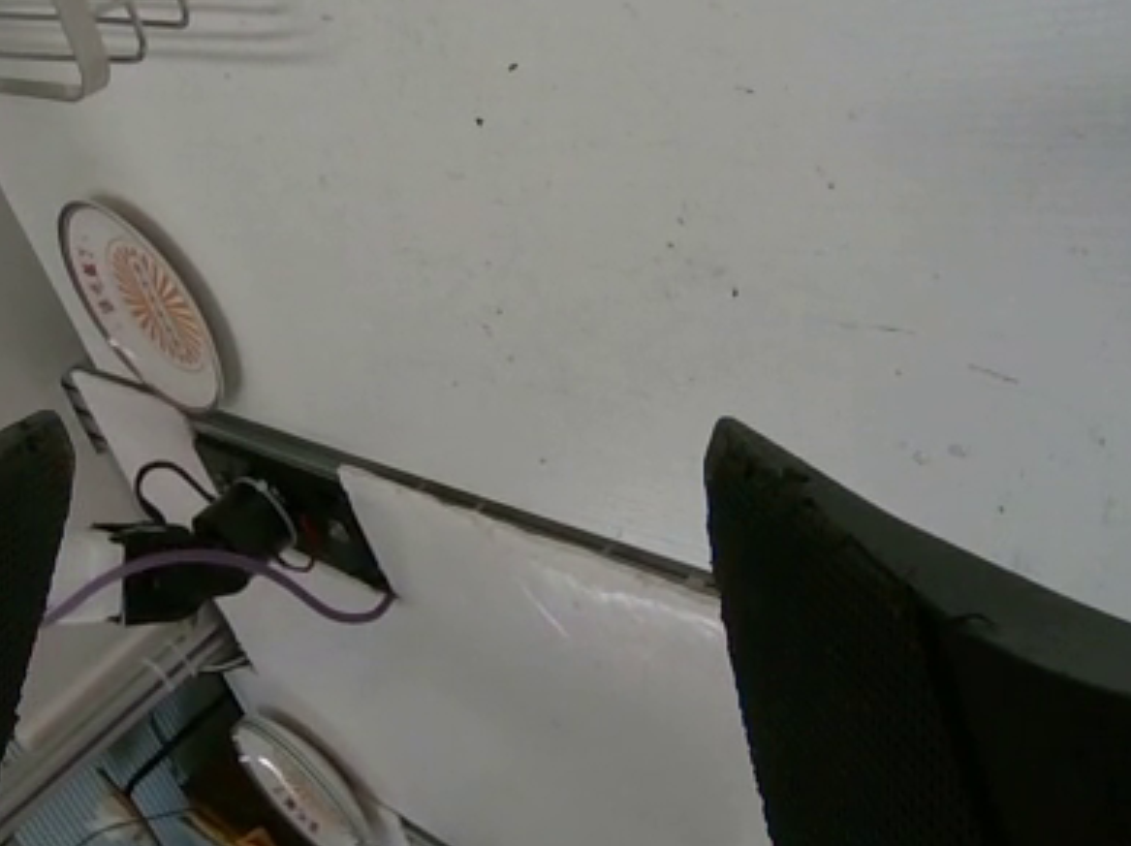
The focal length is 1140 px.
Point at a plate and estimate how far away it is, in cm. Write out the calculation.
Pixel: (152, 321)
Endpoints: (70, 205), (210, 405)
Size in pixels = sqrt((210 - 70)^2 + (405 - 205)^2) = 244 px
Physical size ≈ 17.6 cm
Distance from the camera = focal length * physical size / size in pixels = 1140 * 17.6 / 244 = 82.2 cm
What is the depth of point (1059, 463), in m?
0.380
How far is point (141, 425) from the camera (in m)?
1.001
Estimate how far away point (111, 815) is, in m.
3.899
